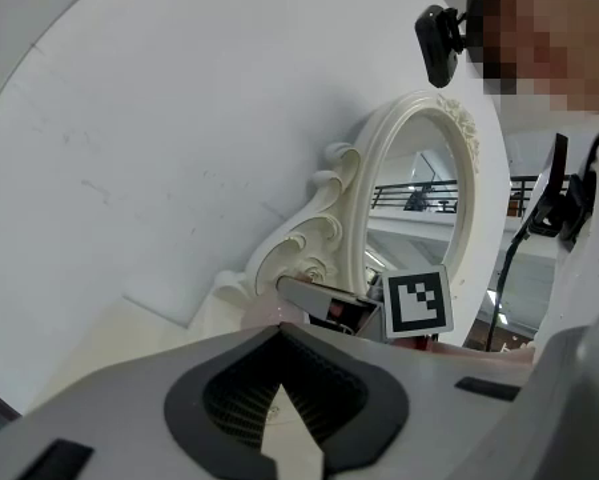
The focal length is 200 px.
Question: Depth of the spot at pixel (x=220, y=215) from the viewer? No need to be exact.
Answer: 31 centimeters

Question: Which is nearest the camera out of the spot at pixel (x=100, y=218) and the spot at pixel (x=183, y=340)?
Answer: The spot at pixel (x=100, y=218)

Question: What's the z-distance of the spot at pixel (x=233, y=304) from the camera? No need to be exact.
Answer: 29 centimeters

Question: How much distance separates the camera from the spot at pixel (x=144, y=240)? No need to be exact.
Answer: 26 centimeters

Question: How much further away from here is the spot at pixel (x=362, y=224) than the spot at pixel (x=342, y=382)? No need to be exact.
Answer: 29 centimeters

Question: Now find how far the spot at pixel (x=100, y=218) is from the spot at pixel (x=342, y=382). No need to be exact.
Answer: 38 centimeters

